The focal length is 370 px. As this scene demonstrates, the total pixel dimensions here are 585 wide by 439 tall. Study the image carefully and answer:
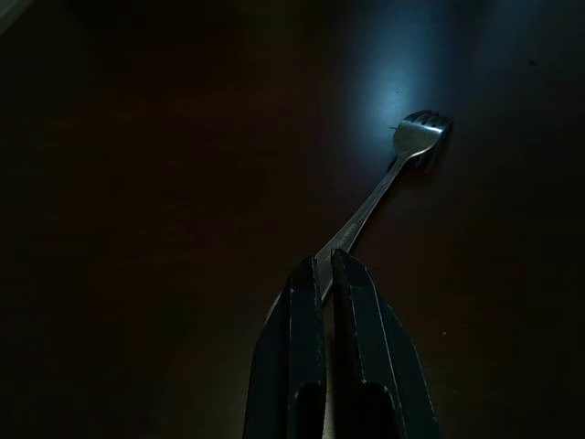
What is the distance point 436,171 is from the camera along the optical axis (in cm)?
17.6

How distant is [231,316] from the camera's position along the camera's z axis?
13.4cm

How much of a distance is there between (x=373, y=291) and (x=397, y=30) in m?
0.268

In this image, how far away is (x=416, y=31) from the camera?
0.284 metres

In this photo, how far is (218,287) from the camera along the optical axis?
14.1 centimetres

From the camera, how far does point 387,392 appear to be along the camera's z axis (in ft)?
0.211

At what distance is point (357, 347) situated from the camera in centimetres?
7.1

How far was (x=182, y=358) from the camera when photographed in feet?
0.409

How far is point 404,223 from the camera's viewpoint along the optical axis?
154 mm

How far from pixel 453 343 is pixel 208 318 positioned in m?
0.084

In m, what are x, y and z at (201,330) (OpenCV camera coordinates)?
(-0.033, 0.038, 0.130)

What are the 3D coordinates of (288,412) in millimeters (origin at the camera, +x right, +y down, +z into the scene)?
(-1, 32, 63)

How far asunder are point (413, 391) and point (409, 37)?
282 mm

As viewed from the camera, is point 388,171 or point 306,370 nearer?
point 306,370

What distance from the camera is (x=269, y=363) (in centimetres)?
7.1

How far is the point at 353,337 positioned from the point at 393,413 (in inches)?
0.62

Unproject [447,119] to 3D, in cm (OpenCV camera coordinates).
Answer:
(7.6, -5.2, 18.5)

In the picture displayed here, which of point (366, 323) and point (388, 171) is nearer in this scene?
point (366, 323)

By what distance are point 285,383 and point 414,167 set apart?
5.34 inches
